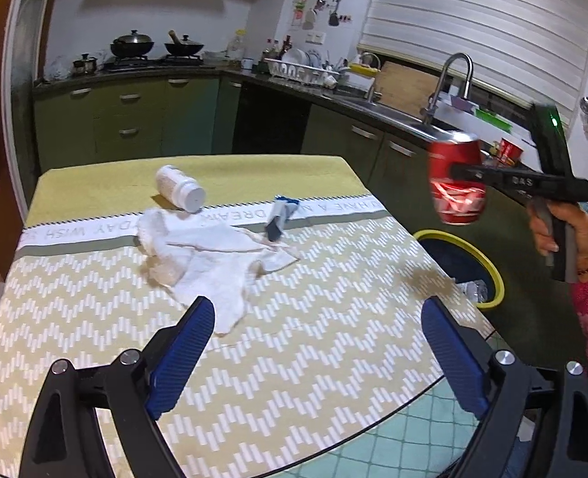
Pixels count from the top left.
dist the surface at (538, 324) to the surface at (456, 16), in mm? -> 1597 mm
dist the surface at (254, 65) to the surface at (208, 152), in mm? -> 807 mm
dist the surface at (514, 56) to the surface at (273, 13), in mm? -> 1782 mm
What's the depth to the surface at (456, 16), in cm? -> 97.2 cm, roughly.
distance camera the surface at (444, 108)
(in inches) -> Approximately 47.4 in.
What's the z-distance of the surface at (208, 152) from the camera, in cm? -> It's 190.5 cm away.
